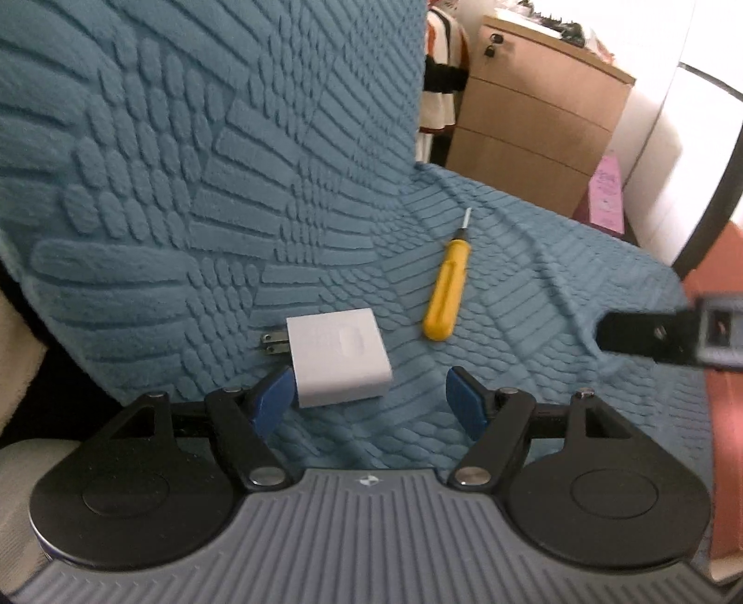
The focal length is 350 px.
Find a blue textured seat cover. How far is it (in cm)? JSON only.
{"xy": [534, 297], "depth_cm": 26.5}
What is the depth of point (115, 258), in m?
0.078
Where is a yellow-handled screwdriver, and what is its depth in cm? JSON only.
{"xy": [447, 288], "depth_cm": 24.6}
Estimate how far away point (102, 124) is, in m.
0.061
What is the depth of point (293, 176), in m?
0.174
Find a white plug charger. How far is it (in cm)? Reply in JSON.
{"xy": [337, 356], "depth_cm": 18.4}
